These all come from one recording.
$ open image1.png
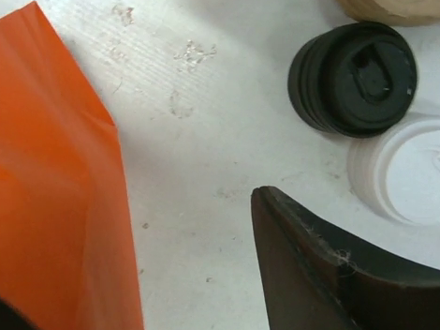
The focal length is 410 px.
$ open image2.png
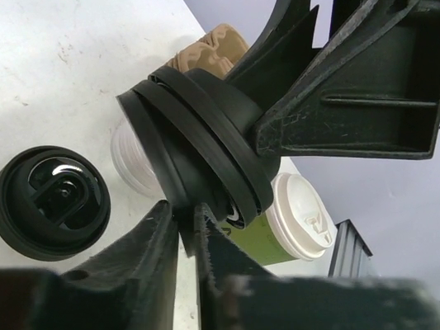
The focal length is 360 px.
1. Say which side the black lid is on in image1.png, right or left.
right
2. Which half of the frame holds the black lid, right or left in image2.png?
left
